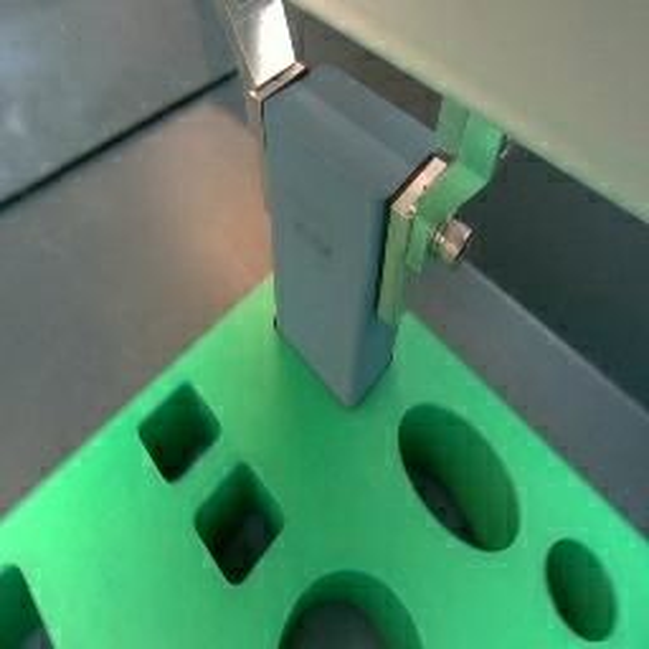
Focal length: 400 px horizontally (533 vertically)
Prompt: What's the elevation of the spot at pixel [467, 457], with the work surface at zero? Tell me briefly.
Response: It's 0.032 metres up.

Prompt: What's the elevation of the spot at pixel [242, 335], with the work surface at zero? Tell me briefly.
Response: It's 0.049 metres up.

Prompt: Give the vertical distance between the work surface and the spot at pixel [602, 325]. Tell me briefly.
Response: Its height is 0.023 metres.

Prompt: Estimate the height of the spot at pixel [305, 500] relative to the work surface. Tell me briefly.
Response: It's 0.049 metres up.

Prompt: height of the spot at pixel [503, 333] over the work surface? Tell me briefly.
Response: It's 0.000 metres up.

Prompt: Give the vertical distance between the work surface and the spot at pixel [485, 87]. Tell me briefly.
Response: It's 0.171 metres up.

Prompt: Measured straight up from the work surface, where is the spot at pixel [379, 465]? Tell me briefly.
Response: Its height is 0.049 metres.

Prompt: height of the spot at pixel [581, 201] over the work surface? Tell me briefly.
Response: Its height is 0.063 metres.

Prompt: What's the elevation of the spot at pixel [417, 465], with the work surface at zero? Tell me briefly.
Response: It's 0.000 metres up.

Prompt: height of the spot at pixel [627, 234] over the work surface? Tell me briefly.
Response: Its height is 0.063 metres.

